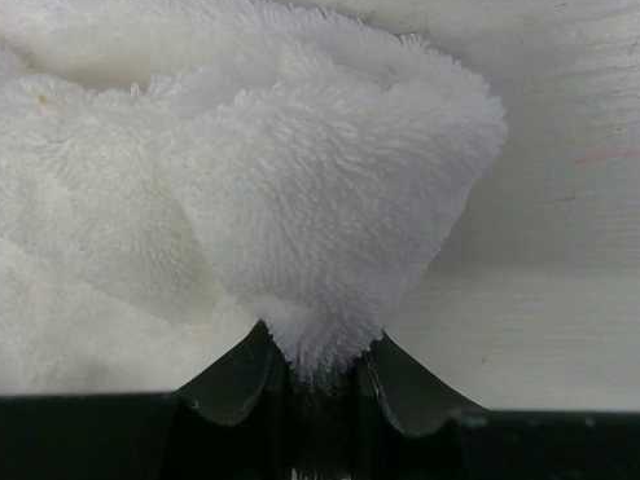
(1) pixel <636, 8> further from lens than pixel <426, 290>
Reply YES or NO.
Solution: NO
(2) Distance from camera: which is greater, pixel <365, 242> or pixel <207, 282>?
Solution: Pixel <207, 282>
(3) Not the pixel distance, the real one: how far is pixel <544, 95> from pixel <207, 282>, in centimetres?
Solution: 10.7 centimeters
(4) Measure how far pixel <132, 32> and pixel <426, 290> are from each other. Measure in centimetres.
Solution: 11.6 centimeters
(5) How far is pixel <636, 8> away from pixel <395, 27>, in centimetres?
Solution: 5.3 centimeters
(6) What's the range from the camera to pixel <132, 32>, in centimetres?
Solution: 13.6 centimeters
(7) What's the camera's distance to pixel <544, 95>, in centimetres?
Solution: 12.5 centimeters
